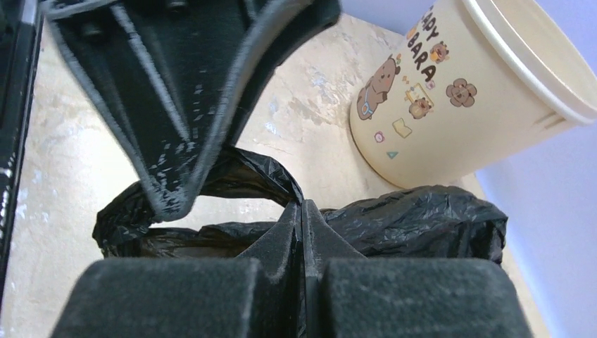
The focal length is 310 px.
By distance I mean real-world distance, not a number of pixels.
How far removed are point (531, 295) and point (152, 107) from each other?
674 mm

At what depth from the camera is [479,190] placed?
0.612 metres

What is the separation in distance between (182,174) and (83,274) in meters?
0.085

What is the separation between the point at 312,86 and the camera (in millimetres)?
493

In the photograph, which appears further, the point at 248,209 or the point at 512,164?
the point at 512,164

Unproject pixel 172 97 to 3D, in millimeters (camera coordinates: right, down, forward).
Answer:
(-47, -27, 108)

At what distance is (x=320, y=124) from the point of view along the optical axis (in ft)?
1.518

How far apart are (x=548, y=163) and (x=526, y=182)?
0.049 m

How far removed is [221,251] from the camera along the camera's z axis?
19.3 cm

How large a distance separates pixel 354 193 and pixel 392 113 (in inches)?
4.78

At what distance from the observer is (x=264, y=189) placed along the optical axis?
0.154 metres

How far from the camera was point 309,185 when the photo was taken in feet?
1.311

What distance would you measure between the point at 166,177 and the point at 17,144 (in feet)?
0.807

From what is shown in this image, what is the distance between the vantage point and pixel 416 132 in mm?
386

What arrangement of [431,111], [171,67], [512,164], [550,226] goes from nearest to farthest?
[171,67] → [431,111] → [550,226] → [512,164]

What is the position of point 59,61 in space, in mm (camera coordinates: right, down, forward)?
(-254, -117, 313)

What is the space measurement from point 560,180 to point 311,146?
45.1 centimetres

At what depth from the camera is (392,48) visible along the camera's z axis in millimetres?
699

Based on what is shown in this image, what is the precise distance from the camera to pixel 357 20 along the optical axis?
0.680 m

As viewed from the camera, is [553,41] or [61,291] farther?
[553,41]

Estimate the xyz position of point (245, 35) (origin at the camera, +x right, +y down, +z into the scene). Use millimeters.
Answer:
(-19, -46, 101)

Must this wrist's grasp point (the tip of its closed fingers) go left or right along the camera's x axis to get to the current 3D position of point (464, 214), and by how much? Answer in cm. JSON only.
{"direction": "right", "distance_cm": 14.0}

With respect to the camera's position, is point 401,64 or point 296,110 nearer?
point 401,64

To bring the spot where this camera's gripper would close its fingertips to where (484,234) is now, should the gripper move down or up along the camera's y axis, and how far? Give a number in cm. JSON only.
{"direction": "down", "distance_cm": 4.1}

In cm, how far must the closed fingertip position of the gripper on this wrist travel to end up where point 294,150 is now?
26.9

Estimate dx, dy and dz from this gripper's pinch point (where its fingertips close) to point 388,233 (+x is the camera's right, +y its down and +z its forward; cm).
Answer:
(6.5, 3.0, 8.2)

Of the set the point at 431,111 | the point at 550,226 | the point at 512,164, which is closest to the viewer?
the point at 431,111
